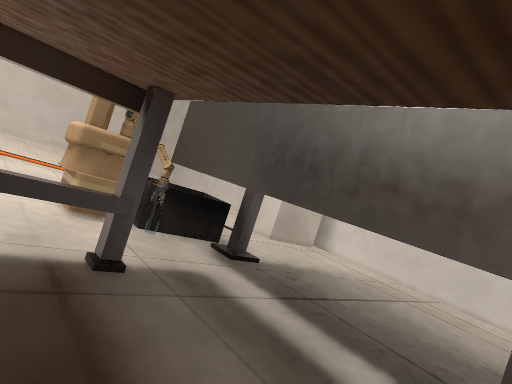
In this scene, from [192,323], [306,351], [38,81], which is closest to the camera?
[192,323]

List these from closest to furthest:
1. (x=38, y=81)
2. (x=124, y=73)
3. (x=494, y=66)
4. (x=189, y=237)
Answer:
(x=494, y=66) < (x=124, y=73) < (x=189, y=237) < (x=38, y=81)

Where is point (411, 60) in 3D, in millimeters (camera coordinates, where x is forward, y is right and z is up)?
(481, 224, 189)

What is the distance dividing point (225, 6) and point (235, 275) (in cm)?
146.0

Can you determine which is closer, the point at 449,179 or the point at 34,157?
the point at 449,179

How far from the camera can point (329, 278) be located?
251.8 cm

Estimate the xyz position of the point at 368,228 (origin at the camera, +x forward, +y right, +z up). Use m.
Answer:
(0.979, 0.329, -0.107)

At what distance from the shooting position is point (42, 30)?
1.00 metres

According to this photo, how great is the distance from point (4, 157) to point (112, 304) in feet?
9.65

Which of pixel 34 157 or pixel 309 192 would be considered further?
pixel 34 157

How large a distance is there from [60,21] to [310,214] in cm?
330.8

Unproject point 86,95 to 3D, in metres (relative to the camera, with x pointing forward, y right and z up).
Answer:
(7.028, -3.561, 2.027)

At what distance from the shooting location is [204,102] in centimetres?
184.5

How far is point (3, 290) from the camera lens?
2.950 ft

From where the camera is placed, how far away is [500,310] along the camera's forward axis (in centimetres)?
277.4

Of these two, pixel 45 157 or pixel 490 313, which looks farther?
pixel 45 157

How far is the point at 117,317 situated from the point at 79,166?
4.126 ft

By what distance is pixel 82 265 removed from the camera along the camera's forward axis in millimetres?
1239

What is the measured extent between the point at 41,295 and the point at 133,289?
29.9cm

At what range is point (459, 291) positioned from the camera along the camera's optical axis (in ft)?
9.88

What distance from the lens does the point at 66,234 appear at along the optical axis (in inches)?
60.17

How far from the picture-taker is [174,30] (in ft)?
2.17

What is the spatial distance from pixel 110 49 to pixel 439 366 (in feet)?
5.65
